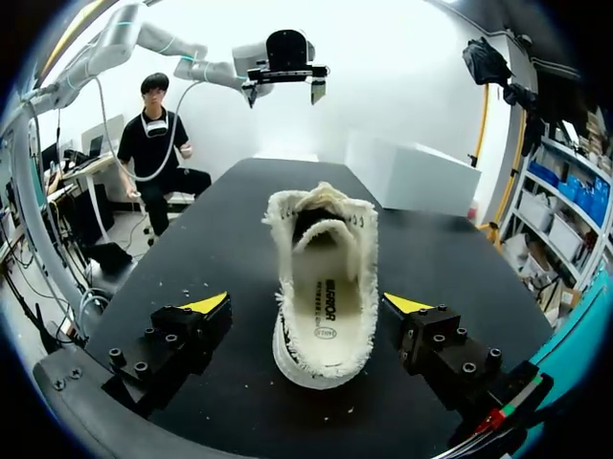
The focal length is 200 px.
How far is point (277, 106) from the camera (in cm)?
133.6
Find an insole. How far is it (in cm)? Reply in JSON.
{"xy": [326, 321], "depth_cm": 14.9}
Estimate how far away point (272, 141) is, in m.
1.482
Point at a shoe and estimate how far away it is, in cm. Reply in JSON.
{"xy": [324, 287], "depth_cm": 18.0}
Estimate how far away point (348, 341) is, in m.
0.131
